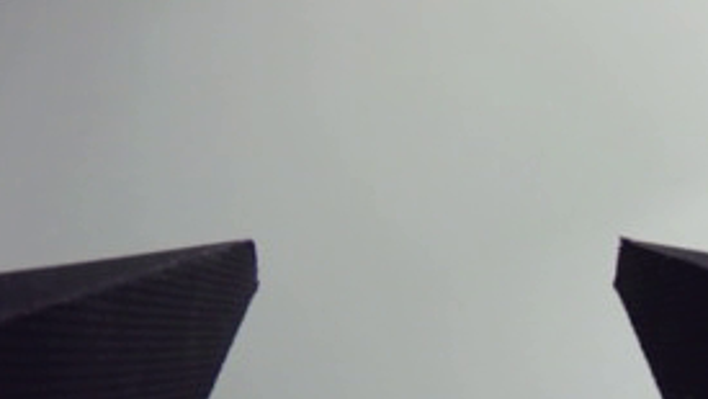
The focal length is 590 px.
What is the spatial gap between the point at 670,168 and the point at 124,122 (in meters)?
0.400

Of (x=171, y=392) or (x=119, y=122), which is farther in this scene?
(x=119, y=122)

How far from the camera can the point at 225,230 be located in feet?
1.224

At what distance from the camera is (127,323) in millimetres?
74

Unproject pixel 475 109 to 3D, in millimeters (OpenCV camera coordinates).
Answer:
(82, -61, 388)

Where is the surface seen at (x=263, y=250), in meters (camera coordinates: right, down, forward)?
(-0.056, 0.033, 0.362)

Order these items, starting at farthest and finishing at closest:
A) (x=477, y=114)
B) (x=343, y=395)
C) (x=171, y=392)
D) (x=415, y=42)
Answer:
1. (x=415, y=42)
2. (x=477, y=114)
3. (x=343, y=395)
4. (x=171, y=392)

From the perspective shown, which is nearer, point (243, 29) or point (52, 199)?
point (52, 199)

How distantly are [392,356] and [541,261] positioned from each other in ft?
0.331

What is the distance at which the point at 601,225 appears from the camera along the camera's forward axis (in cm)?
32.8

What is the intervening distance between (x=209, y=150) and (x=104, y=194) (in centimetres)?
8.8

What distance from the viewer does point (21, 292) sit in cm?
6.2

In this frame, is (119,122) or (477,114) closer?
(477,114)

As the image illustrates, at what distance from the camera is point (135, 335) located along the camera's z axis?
0.076 metres

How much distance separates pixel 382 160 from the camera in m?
0.380

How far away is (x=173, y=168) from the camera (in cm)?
40.6

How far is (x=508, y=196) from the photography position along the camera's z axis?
350mm

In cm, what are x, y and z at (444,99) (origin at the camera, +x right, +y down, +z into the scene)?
(6.2, -6.9, 39.7)

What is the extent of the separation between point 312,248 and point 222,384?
0.327 feet

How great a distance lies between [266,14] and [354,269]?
9.64 inches

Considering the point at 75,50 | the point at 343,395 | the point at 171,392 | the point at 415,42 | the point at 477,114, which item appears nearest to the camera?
the point at 171,392

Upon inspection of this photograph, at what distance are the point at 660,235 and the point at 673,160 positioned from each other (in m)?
0.057

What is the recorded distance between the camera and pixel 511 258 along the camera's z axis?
1.083ft
